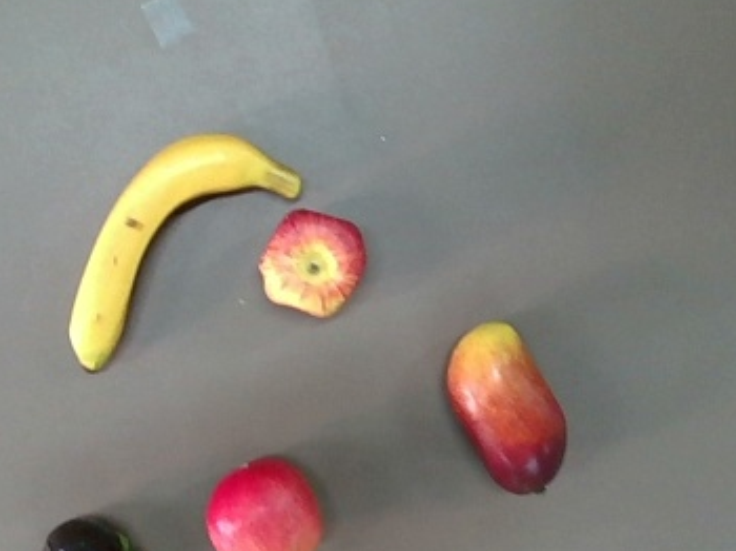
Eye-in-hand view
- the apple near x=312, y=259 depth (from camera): 50.4 cm.
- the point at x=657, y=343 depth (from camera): 59.8 cm.
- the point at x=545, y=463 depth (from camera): 53.9 cm.
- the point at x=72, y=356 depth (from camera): 54.6 cm.
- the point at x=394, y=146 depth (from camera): 56.1 cm.
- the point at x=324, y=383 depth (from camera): 57.1 cm.
